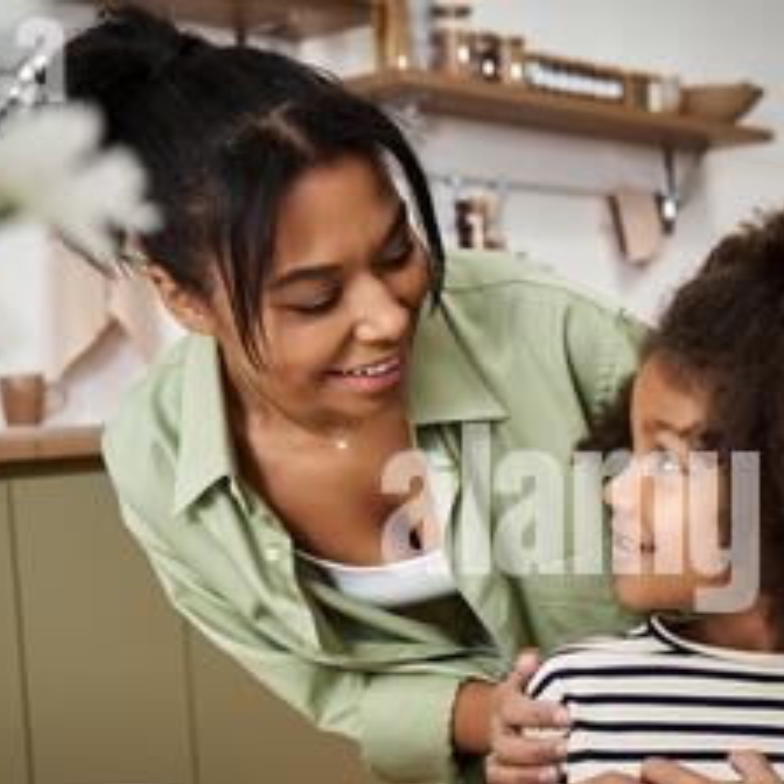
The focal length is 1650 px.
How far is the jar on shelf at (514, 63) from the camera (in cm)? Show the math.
Edges: (514, 36), (512, 84)
True size ≈ 11.9 cm
Apparent size = sqrt((514 - 512)^2 + (84 - 36)^2) = 48 px
Distance = focal length * true size / apparent size = 1650 * 11.9 / 48 = 409.1 cm
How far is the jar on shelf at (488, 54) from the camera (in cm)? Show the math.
Edges: (486, 32), (486, 81)
True size ≈ 11.8 cm
Apparent size = 81 - 32 = 49 px
Distance = focal length * true size / apparent size = 1650 * 11.8 / 49 = 397.3 cm
